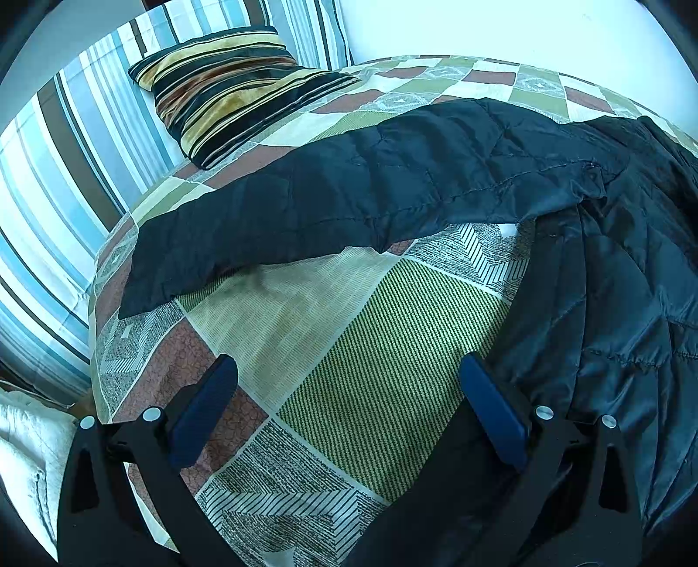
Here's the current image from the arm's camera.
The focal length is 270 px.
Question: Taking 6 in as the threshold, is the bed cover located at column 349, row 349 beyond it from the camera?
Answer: no

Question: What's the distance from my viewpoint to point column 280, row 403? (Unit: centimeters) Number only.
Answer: 10.7

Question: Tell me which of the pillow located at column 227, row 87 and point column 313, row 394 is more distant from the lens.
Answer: pillow located at column 227, row 87

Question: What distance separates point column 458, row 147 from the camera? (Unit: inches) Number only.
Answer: 6.5

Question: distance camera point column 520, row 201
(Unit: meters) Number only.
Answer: 0.128

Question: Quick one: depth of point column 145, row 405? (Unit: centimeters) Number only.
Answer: 11.7

